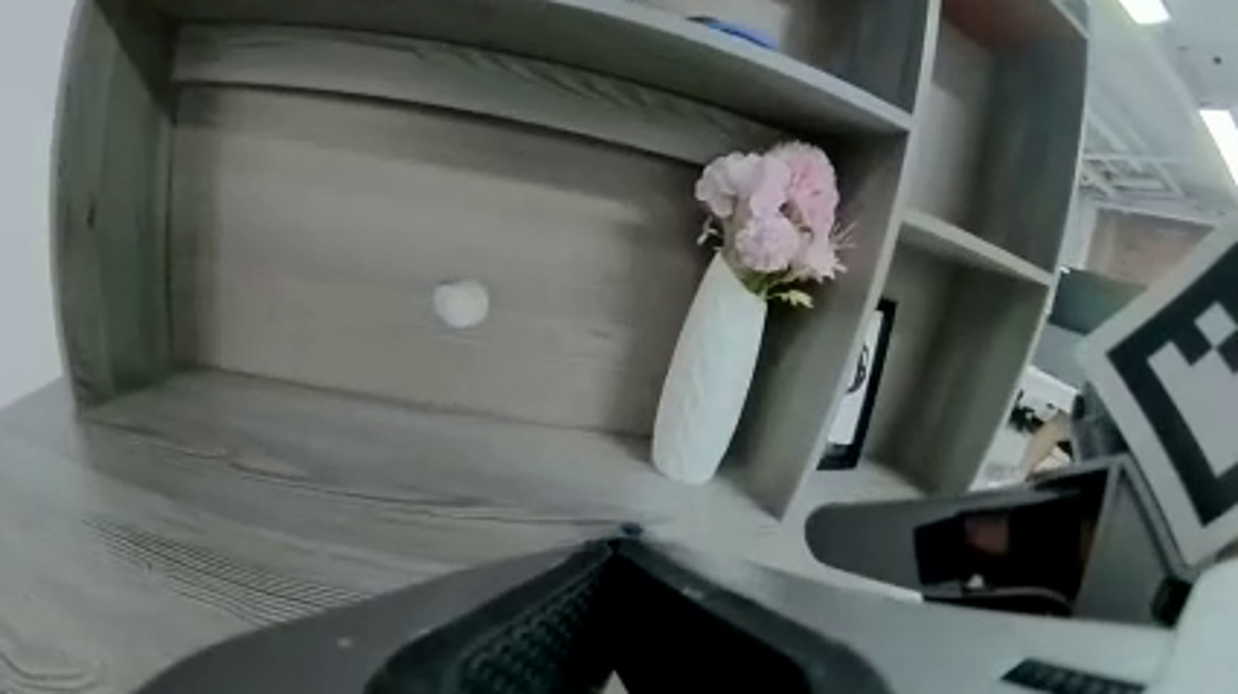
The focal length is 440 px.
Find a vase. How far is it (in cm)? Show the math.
Location: (719, 344)
Edges: (673, 361), (748, 384)
Span in the image = √((748 − 673)² + (384 − 361)²) = 78 px
Real span ≈ 6.7 cm
Distance from the camera = focal length × real span / span in the image = 440 × 6.7 / 78 = 37.8 cm
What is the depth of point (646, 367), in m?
0.432
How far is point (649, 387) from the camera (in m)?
0.437
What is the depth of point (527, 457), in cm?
36.9
